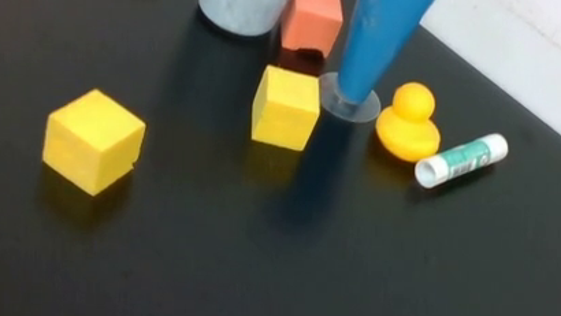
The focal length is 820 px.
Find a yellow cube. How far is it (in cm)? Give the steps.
Position in the image: (93, 137)
Opposite edges: (53, 113), (132, 169)
Size in pixels = √((132 - 53)² + (169 - 113)²) = 97 px
Real size ≈ 5.6 cm
Distance = focal length · real size / size in pixels = 820 · 5.6 / 97 = 47.3 cm
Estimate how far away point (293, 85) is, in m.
0.547
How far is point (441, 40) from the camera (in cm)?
75.1
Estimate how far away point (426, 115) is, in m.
0.603
